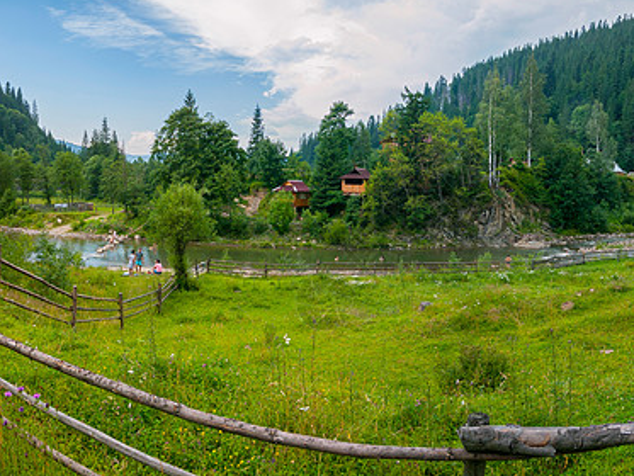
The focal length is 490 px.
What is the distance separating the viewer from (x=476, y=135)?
65648 mm

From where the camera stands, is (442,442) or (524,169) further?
(524,169)

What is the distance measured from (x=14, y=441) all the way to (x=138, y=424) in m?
1.58

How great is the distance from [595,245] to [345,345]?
51.6 meters

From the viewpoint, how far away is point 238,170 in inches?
2845

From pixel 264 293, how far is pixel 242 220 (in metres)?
41.1

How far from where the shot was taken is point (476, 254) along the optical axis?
170ft

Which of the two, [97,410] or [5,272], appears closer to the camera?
[97,410]

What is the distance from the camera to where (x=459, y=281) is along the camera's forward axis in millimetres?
27379

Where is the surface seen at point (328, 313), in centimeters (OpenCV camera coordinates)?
(54, 288, 1892)

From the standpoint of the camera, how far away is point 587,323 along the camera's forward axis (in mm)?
13678

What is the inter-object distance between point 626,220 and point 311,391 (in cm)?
7779

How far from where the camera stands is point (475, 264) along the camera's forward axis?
112 ft

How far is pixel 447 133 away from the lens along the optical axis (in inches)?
2419

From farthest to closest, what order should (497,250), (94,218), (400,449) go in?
1. (94,218)
2. (497,250)
3. (400,449)

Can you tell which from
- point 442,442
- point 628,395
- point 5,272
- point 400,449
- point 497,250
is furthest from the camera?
point 497,250

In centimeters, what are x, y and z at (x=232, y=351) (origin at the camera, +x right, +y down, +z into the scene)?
(-196, 271, 1232)

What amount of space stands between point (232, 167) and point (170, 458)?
6661cm

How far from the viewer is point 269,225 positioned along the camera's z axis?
66.0 m

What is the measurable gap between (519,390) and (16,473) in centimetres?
626

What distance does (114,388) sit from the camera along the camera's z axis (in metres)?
3.36

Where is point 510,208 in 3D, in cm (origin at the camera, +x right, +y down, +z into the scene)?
(2626, -404, 6323)

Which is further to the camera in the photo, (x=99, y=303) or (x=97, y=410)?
(x=99, y=303)
